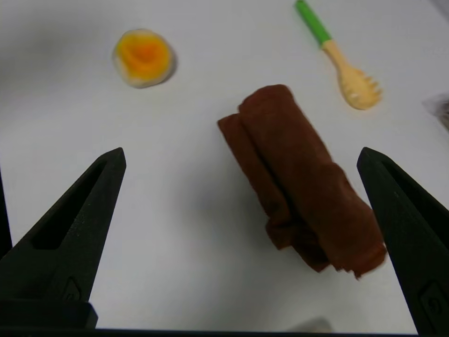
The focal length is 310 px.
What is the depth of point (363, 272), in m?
0.26
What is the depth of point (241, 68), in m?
0.38
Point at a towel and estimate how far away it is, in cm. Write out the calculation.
Position in the image: (302, 180)
Edge pixels: (239, 105), (358, 278)
Apparent size = √((358 − 239)² + (278 − 105)²) = 210 px
True size ≈ 19.9 cm
Depth = focal length × true size / apparent size = 310 × 19.9 / 210 = 29.4 cm
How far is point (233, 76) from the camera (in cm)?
37.6
